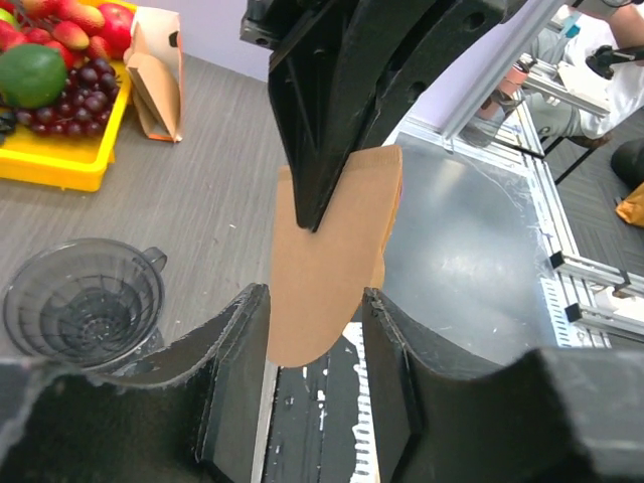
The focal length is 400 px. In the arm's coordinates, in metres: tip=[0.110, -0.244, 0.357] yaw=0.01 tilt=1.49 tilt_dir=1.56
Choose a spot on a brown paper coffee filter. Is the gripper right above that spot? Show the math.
Brown paper coffee filter: pixel (323, 269)
Spot straight below the gripper: (216, 438)
Offset right in the picture ≈ 0.013 m
Offset up in the picture ≈ 0.029 m
Picture right, in the arm's axes = (cos(yaw), sin(yaw)) = (cos(0.01), sin(0.01)) = (1.000, 0.010)
Picture up, in the arm's axes = (-sin(yaw), cos(yaw)) = (-0.010, 1.000)
Move = offset right × picture right + offset up × picture up = 0.013 × (1.000, 0.010) + 0.029 × (-0.010, 1.000) = (0.013, 0.029) m
Goal = tip + move = (0.110, -0.244) + (0.013, 0.029) = (0.123, -0.215) m
Distance to move = √(0.013² + 0.029²) = 0.032 m
Lined up (within 0.02 m)? 0.032 ≥ 0.02, so no
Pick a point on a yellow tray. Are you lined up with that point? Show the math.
Yellow tray: pixel (63, 163)
Spot straight below the gripper: (216, 438)
Offset right in the picture ≈ -0.225 m
Offset up in the picture ≈ 0.271 m
Picture right, in the arm's axes = (cos(yaw), sin(yaw)) = (cos(0.01), sin(0.01)) = (1.000, 0.010)
Picture up, in the arm's axes = (-sin(yaw), cos(yaw)) = (-0.010, 1.000)
Move = offset right × picture right + offset up × picture up = -0.225 × (1.000, 0.010) + 0.271 × (-0.010, 1.000) = (-0.228, 0.269) m
Goal = tip + move = (0.110, -0.244) + (-0.228, 0.269) = (-0.118, 0.025) m
Distance to move = √((-0.228)² + 0.269²) = 0.353 m
Lined up (within 0.02 m)? 0.353 ≥ 0.02, so no
